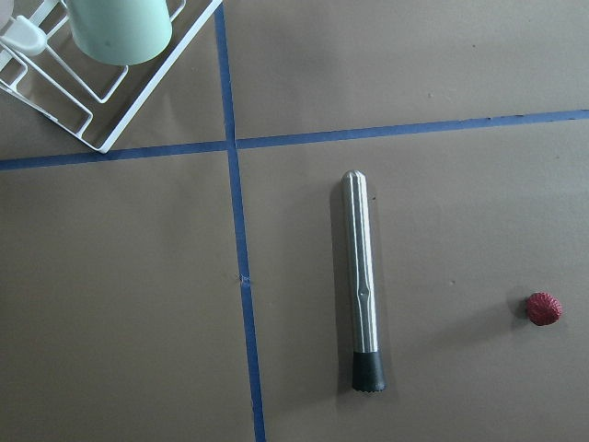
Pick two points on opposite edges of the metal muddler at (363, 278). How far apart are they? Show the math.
True size ≈ 20.6 cm
Endpoints: (358, 171), (369, 391)
Apparent size = sqrt((369 - 358)^2 + (391 - 171)^2) = 220 px
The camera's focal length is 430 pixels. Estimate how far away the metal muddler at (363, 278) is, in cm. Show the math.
Distance from the camera = focal length * true size / apparent size = 430 * 20.6 / 220 = 40.3 cm
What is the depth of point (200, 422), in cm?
40.6
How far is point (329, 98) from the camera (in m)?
0.43
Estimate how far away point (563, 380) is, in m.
0.43
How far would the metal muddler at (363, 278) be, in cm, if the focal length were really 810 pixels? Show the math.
Distance from the camera = focal length * true size / apparent size = 810 * 20.6 / 220 = 75.8 cm
